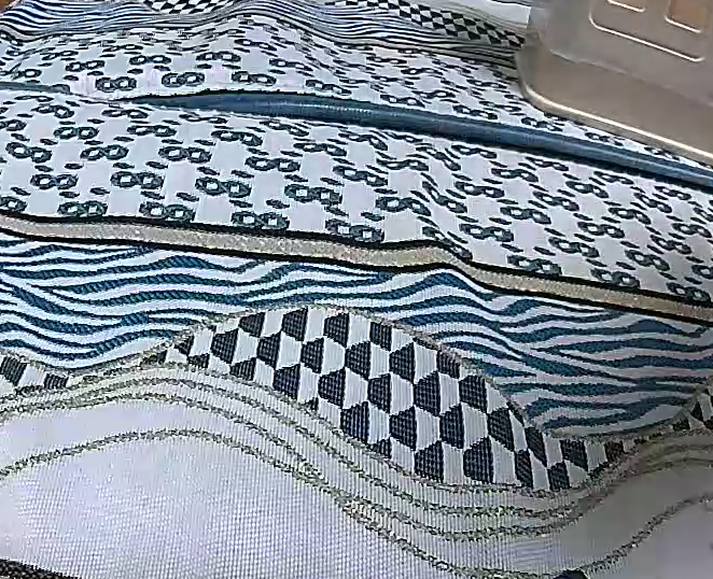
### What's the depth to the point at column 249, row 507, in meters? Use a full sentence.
From the lens, the point at column 249, row 507 is about 0.118 m away.

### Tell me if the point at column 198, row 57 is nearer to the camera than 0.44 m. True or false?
true

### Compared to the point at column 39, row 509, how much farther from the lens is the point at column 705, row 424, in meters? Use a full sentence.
Along the optical axis, the point at column 705, row 424 is offset behind the point at column 39, row 509 by 0.036 m.

